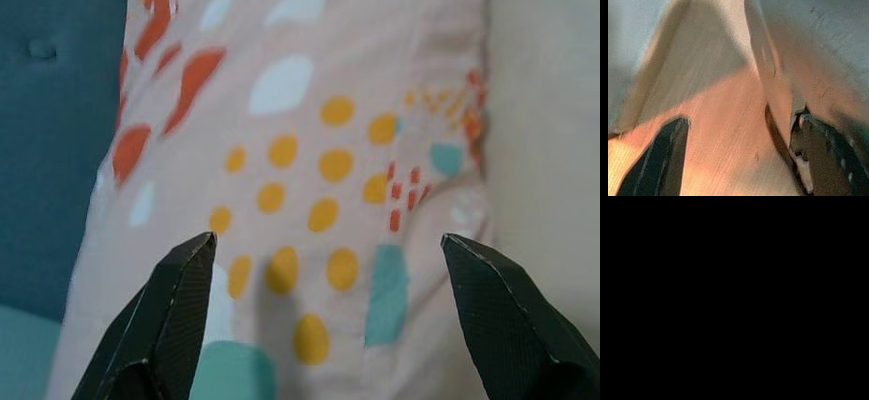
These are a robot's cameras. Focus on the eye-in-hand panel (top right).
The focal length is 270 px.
Operator: What's the z-distance of the wooden floor @ 712,123 from the camera? In meters, please.
Robot: 0.556
Operator: Range to the spot at 847,38? In meters, please.
Robot: 0.103
Operator: Depth estimate for the spot at 743,190, please. In meters, please.
Robot: 0.547
Operator: Please compute the straight-line distance between the wooden floor @ 712,123 and the spot at 646,74. In meters, please.
Robot: 0.164
Operator: Estimate how far from the lens the spot at 694,27 is. In meters, please.
Robot: 0.571
Operator: How far is the spot at 708,37 from me, looking through this camera? In meters, please.
Robot: 0.570
